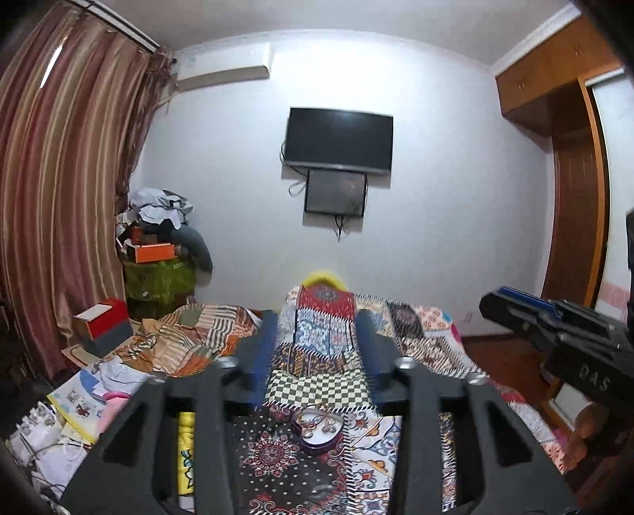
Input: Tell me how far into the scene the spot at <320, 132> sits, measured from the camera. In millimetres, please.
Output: Around 1523 millimetres.
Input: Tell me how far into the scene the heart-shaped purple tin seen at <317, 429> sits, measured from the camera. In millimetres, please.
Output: Around 372 millimetres.
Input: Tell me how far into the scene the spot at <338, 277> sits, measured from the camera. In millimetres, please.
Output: Around 1763 millimetres.
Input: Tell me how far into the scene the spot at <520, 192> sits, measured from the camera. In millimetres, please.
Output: Around 1537 millimetres.
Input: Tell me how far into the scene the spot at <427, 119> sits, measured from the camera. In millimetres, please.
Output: Around 1505 millimetres.
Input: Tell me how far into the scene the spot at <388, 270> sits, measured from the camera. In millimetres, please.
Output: Around 1730 millimetres.
